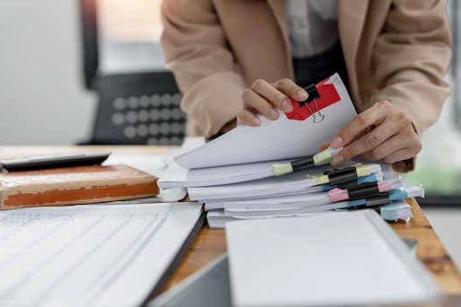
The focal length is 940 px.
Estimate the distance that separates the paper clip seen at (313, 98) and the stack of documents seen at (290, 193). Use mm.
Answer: 131mm.
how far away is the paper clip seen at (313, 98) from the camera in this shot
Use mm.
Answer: 1165mm.
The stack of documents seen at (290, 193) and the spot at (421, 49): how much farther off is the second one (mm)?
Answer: 362mm.
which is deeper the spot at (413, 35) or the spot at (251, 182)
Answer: The spot at (413, 35).
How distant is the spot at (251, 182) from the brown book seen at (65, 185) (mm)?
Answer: 233mm.
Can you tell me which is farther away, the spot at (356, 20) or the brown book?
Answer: The spot at (356, 20).
